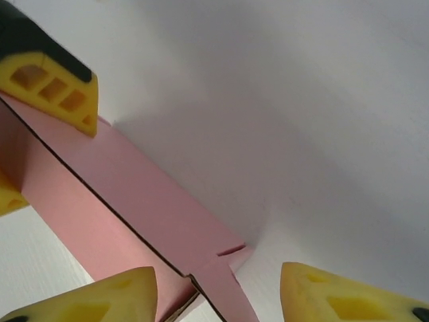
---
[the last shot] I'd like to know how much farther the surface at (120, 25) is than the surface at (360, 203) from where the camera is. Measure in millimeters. 82 mm
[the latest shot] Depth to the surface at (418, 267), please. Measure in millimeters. 187 mm
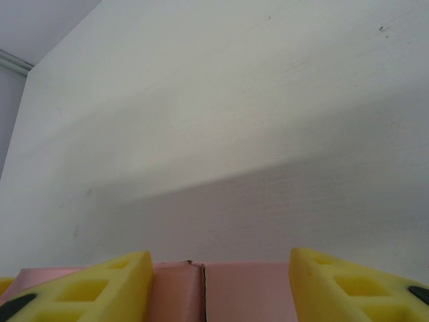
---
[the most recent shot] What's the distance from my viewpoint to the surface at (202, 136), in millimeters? 241 mm
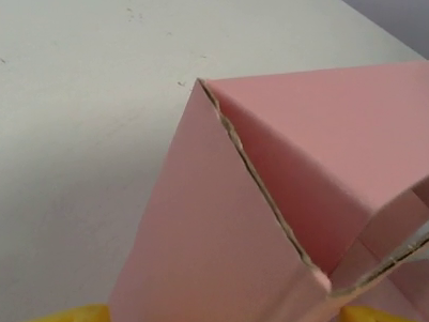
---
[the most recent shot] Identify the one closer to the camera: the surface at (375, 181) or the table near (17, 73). the surface at (375, 181)
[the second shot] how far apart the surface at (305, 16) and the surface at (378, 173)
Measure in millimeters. 139 mm
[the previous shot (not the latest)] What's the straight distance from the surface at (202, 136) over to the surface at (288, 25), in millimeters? 120 mm
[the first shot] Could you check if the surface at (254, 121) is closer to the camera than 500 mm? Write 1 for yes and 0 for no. 1
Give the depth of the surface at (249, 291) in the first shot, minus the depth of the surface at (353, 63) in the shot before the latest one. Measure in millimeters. 27 mm
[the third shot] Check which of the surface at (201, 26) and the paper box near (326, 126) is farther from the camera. the surface at (201, 26)
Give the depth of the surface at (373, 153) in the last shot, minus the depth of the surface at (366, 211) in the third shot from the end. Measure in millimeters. -118 mm
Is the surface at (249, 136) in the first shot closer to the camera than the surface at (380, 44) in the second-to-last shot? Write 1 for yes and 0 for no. 0
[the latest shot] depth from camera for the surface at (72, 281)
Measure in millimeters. 142 mm
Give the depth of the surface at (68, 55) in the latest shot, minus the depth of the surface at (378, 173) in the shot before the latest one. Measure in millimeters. 72 mm
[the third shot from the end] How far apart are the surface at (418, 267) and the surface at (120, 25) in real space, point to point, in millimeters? 299 mm
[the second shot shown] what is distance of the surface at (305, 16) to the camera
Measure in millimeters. 210 mm
